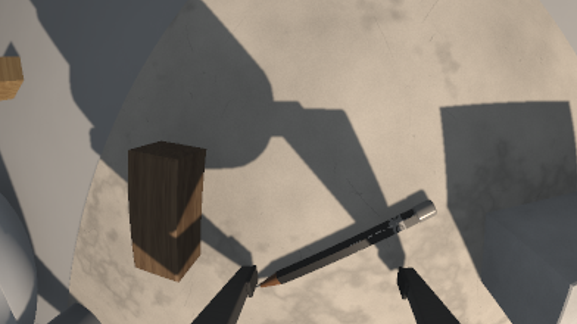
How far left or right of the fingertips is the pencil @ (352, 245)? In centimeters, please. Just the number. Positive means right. +1.3
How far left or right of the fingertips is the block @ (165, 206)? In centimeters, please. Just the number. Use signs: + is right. -7.1
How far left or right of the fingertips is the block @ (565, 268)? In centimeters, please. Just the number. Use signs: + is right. +9.4
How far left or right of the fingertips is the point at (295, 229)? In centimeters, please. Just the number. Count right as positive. -1.7
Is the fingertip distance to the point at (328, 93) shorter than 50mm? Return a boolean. False
